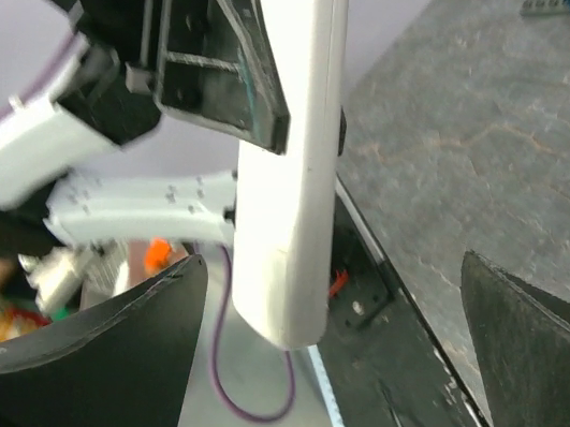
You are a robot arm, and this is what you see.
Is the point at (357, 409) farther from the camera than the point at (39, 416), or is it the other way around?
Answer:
The point at (357, 409)
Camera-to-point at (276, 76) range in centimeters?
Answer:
15.2 centimeters
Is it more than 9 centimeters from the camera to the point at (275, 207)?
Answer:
Yes
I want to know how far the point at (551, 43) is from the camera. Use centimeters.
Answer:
43.5 centimeters
